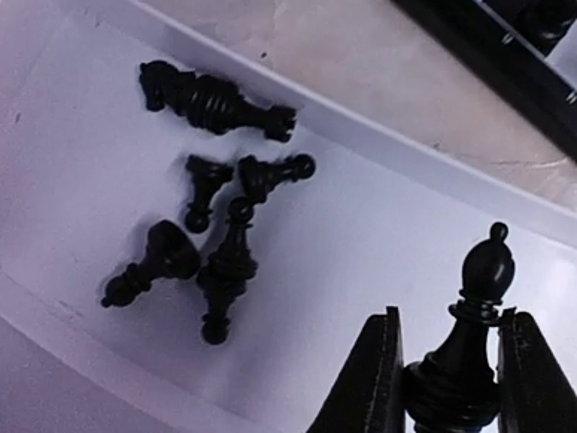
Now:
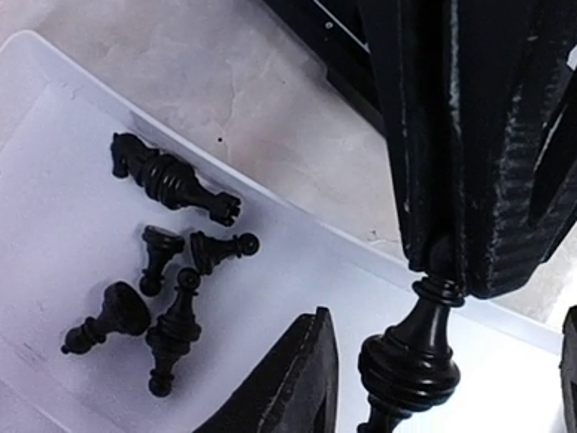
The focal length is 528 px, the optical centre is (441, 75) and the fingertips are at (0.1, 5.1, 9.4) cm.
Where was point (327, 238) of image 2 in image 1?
[388, 151]
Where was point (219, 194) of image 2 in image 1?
[272, 109]
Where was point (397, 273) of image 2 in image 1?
[465, 188]
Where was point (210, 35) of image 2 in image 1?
out of view
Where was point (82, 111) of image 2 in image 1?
[108, 38]
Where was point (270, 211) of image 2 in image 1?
[327, 126]
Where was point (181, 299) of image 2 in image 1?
[233, 233]
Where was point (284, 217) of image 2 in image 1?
[344, 131]
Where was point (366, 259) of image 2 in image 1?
[431, 172]
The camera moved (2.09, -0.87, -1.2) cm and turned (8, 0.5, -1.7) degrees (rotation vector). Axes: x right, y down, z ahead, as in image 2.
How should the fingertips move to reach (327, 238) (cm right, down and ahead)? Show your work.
Match in image 1: (388, 151)
Lens distortion: too large to triangulate
Estimated depth ≈ 16.8 cm
Right of the camera ≈ -3.8 cm
Down from the camera ≈ 5.4 cm
Offset = (right, down, depth) − fingertips = (-3.8, 5.4, 16.8) − (0.1, 5.1, 9.4) = (-3.9, 0.3, 7.4) cm
Would closing now pinch that exact spot? no
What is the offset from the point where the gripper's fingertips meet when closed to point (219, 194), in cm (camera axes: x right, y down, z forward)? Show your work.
Match in image 1: (272, 109)
Lens distortion: too large to triangulate
Estimated depth ≈ 16.6 cm
Right of the camera ≈ -7.6 cm
Down from the camera ≈ 4.1 cm
Offset = (right, down, depth) − fingertips = (-7.6, 4.1, 16.6) − (0.1, 5.1, 9.4) = (-7.7, -1.0, 7.2) cm
Would closing now pinch that exact spot? no
